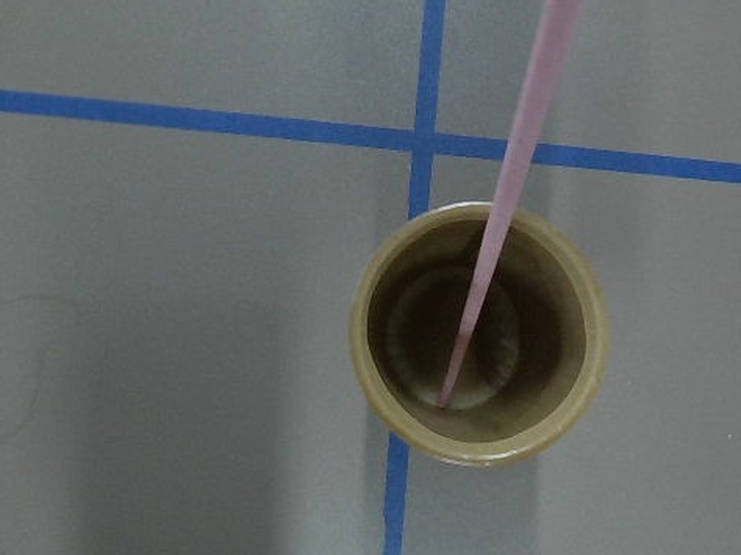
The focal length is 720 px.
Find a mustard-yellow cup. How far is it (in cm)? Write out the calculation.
Pixel: (591, 349)
Opposite edges: (364, 277), (595, 392)
Apparent size = √((595 − 364)² + (392 − 277)²) = 258 px
True size ≈ 8.0 cm
Distance from the camera = focal length × true size ÷ apparent size = 720 × 8.0 ÷ 258 = 22.3 cm
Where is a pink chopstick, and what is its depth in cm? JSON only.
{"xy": [505, 191], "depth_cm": 20.6}
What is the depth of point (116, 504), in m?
0.34
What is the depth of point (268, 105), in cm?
34.5
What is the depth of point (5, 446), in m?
0.34
